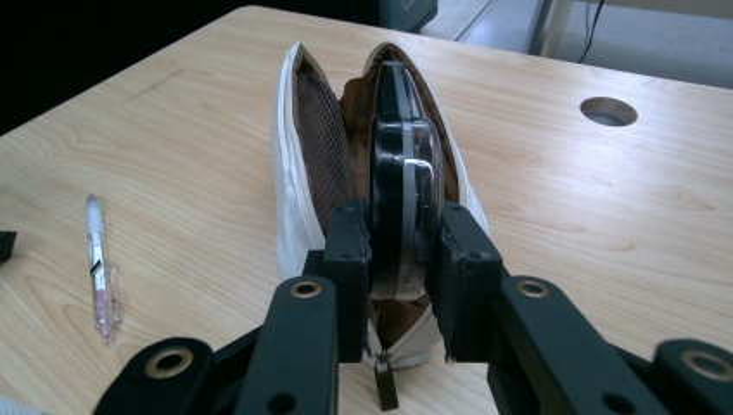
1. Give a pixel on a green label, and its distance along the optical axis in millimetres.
not visible
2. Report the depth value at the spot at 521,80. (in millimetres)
407 mm
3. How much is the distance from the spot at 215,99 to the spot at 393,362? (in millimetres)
352 mm
